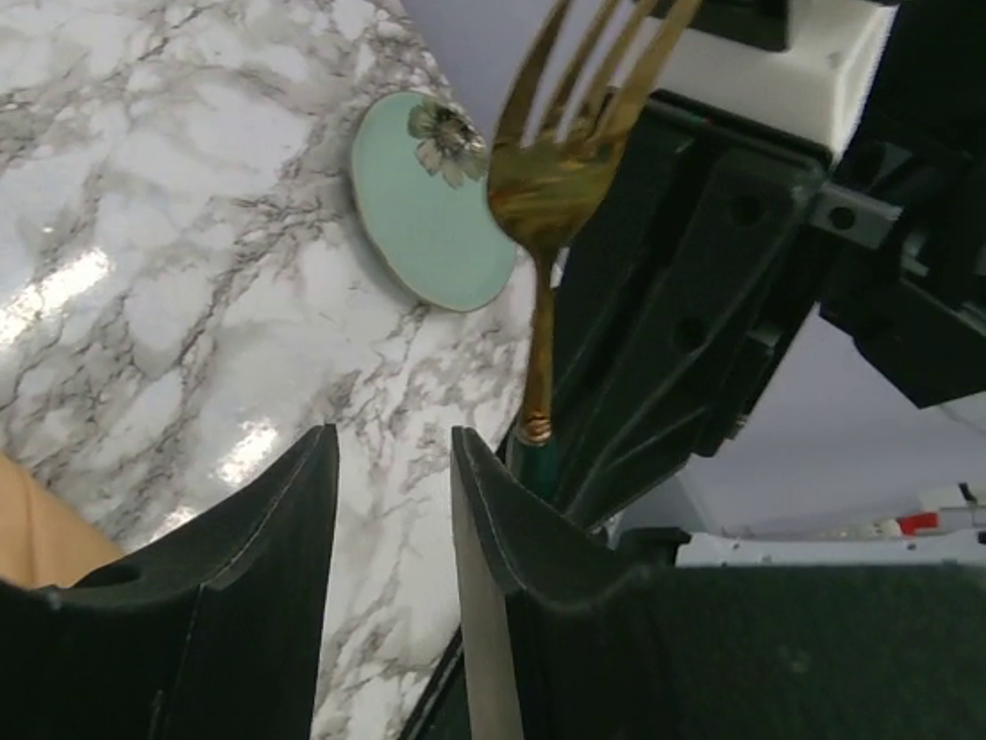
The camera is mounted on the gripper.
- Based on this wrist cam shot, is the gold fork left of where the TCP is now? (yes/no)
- no
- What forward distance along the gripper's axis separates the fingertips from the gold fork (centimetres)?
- It's 1.6 cm.
